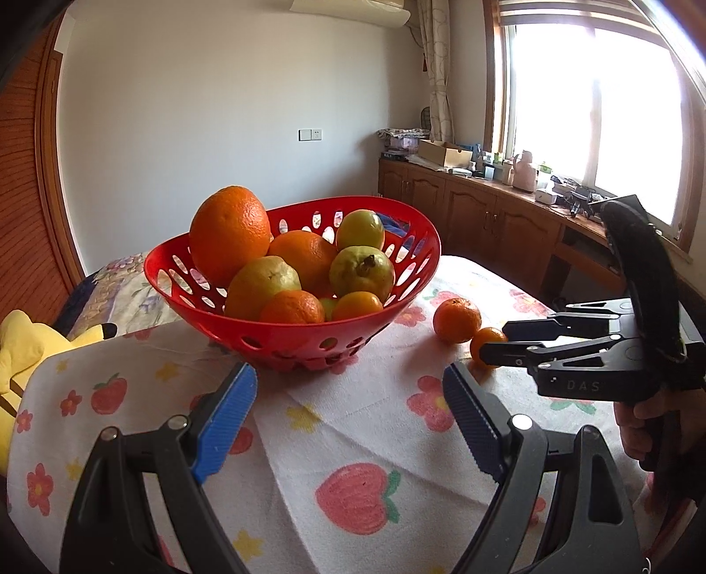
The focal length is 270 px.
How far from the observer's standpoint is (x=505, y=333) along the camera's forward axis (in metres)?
0.21

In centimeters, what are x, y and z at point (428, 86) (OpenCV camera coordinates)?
(65.6, -174.0, 171.9)

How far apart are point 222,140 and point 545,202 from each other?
6.331 feet

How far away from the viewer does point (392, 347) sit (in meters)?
0.24

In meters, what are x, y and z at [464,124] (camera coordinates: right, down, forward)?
(0.825, -1.225, 1.561)

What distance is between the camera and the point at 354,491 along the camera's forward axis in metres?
0.13

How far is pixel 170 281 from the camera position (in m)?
0.18

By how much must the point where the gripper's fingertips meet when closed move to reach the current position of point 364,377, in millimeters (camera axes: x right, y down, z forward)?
(11, 33, 79)

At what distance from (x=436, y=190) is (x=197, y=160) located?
1579 mm

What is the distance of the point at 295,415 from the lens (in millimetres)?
177

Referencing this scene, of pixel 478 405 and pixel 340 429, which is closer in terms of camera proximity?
pixel 478 405

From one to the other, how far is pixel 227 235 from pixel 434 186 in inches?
64.37

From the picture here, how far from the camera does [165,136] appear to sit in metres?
1.23

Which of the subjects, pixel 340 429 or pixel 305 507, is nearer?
pixel 305 507

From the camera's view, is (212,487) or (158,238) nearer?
(212,487)

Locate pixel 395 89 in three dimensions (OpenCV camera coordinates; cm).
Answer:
(35.9, -163.9, 171.3)

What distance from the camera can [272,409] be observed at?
18.1cm

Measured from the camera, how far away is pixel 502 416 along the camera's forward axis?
2.81 inches

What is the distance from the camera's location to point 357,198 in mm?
299

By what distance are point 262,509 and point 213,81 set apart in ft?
6.63

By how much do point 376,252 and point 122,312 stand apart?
0.84 metres

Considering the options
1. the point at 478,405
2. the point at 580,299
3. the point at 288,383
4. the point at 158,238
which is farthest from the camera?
the point at 158,238

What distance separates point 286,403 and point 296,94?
77.60 inches

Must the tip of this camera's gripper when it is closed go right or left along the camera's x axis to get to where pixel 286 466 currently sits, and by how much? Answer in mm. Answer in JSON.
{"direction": "left", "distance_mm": 40}

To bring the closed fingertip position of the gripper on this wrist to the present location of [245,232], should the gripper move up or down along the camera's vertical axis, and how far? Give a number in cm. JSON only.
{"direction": "up", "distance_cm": 8.5}

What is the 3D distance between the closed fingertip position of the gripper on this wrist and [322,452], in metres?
0.07

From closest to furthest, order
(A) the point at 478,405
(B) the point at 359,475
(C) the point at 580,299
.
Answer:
(A) the point at 478,405
(B) the point at 359,475
(C) the point at 580,299
